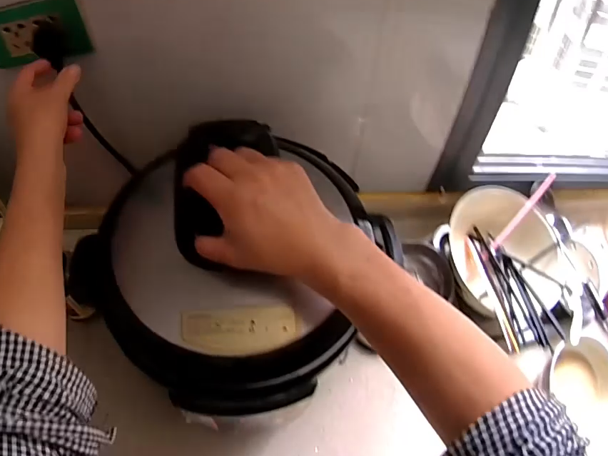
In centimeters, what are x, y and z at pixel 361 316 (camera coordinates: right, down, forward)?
(4.0, 5.8, 28.9)

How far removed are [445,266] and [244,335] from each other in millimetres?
369

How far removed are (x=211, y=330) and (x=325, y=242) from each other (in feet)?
0.369

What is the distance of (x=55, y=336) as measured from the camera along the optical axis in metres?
0.252

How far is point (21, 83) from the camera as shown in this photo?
32.6 centimetres

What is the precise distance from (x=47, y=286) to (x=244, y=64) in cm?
38.1

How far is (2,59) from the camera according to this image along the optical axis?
0.351m

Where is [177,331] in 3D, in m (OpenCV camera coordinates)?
(-0.097, 0.082, 0.328)

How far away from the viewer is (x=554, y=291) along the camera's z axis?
0.564 meters

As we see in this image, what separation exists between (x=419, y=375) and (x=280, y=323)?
125 mm

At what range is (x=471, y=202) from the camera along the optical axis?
639mm

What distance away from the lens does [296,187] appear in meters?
0.323

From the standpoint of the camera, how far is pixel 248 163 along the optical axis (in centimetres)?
32.5

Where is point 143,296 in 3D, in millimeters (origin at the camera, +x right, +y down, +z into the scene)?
(-130, 57, 339)

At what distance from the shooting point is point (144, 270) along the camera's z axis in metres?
0.348

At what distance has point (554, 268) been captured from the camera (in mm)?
597

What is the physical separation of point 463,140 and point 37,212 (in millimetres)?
510
